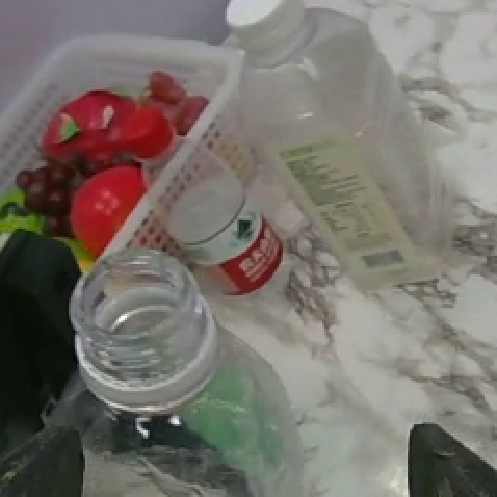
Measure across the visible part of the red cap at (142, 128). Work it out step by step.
True span: about 3.2 cm
Endpoints: (131, 113), (161, 153)
Span in the image = sqrt((161 - 131)^2 + (153 - 113)^2) = 50 px
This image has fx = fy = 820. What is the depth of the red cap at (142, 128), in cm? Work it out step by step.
Distance = focal length * true span / span in the image = 820 * 3.2 / 50 = 52.5 cm
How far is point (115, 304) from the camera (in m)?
0.17
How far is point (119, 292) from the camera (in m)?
0.17
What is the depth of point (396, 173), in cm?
49.4
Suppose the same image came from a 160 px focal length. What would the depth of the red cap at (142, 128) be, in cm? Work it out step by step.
Distance = focal length * true span / span in the image = 160 * 3.2 / 50 = 10.2 cm
